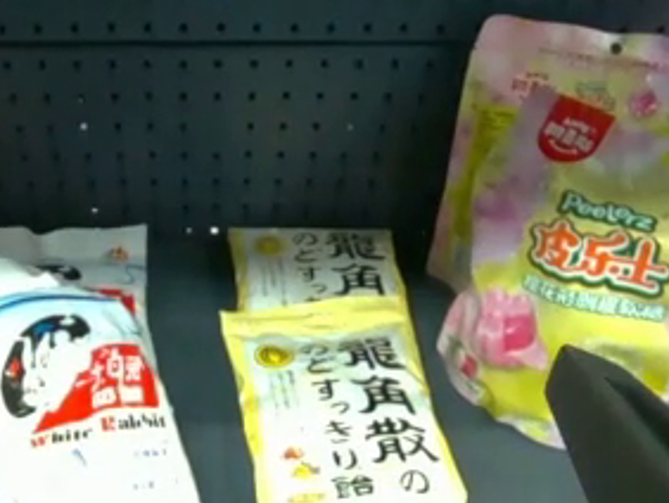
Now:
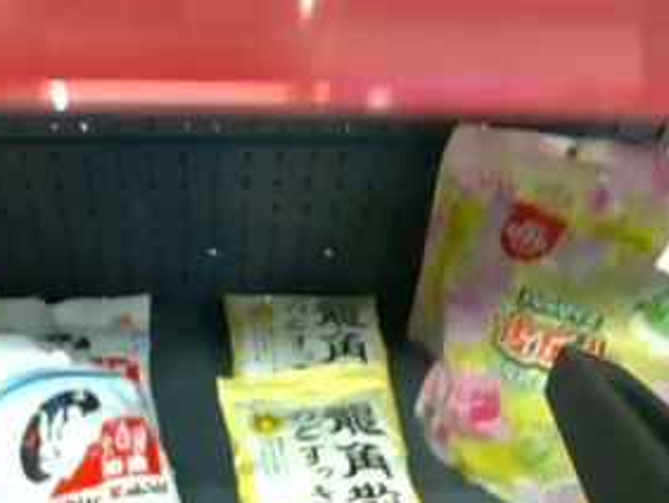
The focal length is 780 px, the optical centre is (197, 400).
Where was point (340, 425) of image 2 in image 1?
[356, 359]
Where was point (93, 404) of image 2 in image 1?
[83, 330]
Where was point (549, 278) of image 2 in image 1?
[594, 181]
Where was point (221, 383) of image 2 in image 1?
[225, 316]
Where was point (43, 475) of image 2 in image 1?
[27, 408]
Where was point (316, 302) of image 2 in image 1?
[328, 234]
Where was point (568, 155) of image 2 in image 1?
[611, 51]
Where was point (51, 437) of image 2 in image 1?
[35, 366]
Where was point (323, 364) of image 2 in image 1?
[337, 296]
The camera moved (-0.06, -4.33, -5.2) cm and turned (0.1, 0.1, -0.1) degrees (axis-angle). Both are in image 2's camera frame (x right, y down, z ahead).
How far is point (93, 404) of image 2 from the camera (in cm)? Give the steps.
Match in image 1: (83, 330)
Lens distortion: small
With the camera's turn undone = (83, 330) rotated by (-0.1, -0.1, 0.1) degrees = (82, 331)
Disparity in y = 331 − 404 = -73 px
Pixels from centre = 331 − 400 = -69 px
Depth = (focal length × move down − pixels from centre × move ahead) ÷ disparity = (780 × (-4.33) − (-69) × (-5.2)) ÷ (-73) = (-3377.4 − 358.8) ÷ (-73) = -3736.2 ÷ (-73) = 51.2 cm
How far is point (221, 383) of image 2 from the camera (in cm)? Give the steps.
Match in image 1: (225, 316)
Lens distortion: small
With the camera's turn undone = (225, 316) rotated by (-0.1, -0.1, 0.1) degrees = (224, 317)
Disparity in y = 317 − 383 = -66 px
Pixels from centre = 317 − 400 = -83 px
Depth = (focal length × move down − pixels from centre × move ahead) ÷ disparity = (780 × (-4.33) − (-83) × (-5.2)) ÷ (-66) = (-3377.4 − 431.6) ÷ (-66) = -3809 ÷ (-66) = 57.7 cm
